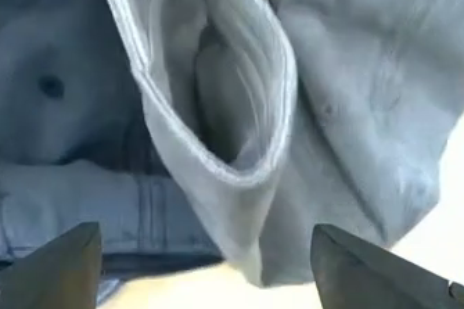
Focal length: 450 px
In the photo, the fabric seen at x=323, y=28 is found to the right of the gripper.
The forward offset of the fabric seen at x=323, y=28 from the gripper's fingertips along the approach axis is 0.110 m.
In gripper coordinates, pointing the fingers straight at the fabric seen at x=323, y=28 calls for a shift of 0.055 m to the right and 0.046 m up.
